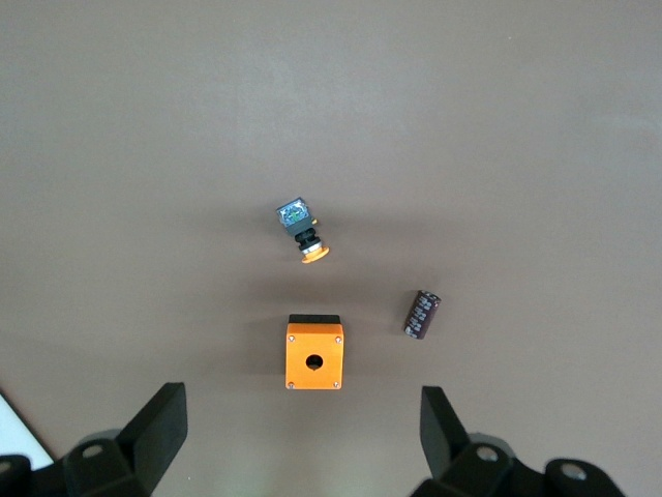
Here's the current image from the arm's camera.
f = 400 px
Locate the yellow-orange-capped button with one point. Return JSON. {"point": [301, 231]}
Point to a dark cylinder. Return JSON. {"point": [421, 313]}
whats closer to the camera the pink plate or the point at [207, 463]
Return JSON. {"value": null}
